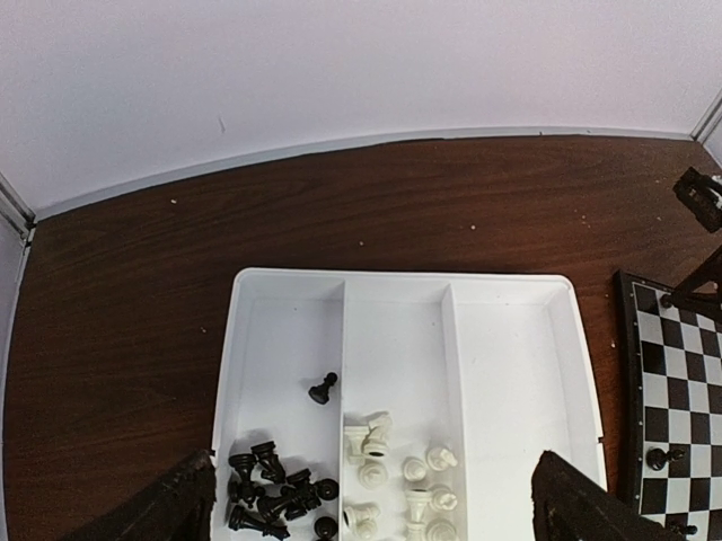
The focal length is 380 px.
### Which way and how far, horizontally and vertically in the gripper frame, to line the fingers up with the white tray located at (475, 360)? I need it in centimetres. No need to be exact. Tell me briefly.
Go 8 centimeters right and 9 centimeters down.

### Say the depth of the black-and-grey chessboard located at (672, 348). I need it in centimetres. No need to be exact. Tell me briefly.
Its depth is about 29 centimeters.

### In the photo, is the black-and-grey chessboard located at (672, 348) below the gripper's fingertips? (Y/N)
N.

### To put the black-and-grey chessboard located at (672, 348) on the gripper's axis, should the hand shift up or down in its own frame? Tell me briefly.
It's down.

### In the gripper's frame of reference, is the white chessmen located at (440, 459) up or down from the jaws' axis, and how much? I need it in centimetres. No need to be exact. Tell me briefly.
It's 12 centimeters down.

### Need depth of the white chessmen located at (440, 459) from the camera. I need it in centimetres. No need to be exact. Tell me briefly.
Roughly 23 centimeters from the viewpoint.

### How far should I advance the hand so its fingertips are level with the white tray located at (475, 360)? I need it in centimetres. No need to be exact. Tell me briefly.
Looks like 18 centimeters.

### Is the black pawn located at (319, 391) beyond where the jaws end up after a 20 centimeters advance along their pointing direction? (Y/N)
N

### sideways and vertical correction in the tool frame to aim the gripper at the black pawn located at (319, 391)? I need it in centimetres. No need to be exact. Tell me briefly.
Move the gripper 4 centimeters left and 9 centimeters down.

